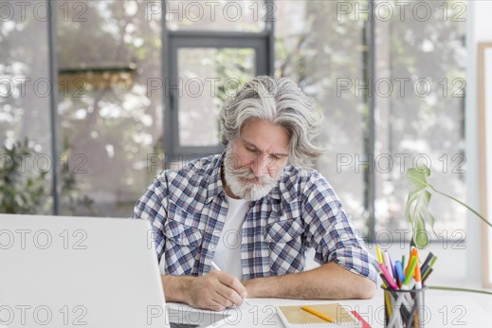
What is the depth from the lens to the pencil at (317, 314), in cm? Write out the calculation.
Opposite edges: (302, 306), (334, 322)
Actual span across the line of sight ≈ 8.1 cm
Apparent span = √((334 − 302)² + (322 − 306)²) = 36 px
Focal length ≈ 650 px
Distance from the camera = focal length × actual span / apparent span = 650 × 8.1 / 36 = 146.2 cm
